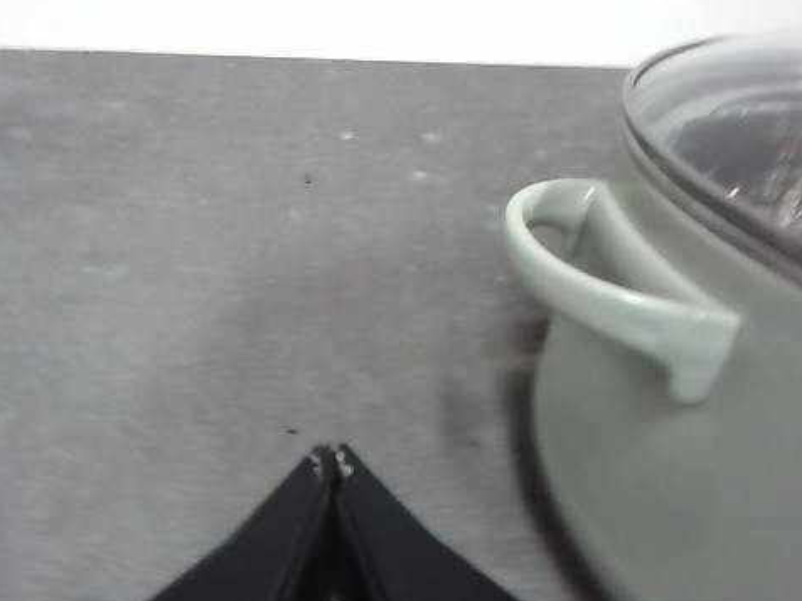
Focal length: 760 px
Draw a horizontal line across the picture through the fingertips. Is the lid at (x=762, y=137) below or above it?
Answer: Above
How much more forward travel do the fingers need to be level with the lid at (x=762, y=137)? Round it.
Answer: 7 in
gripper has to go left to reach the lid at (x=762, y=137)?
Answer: No
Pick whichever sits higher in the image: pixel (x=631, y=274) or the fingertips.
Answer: Pixel (x=631, y=274)
